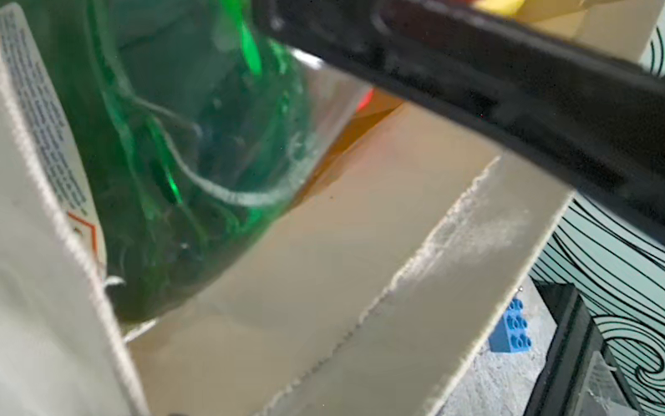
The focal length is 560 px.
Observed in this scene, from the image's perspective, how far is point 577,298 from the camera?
78.9 centimetres

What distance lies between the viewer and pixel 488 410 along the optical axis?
0.617m

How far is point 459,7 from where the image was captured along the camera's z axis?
3.21 inches

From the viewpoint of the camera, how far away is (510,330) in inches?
25.03

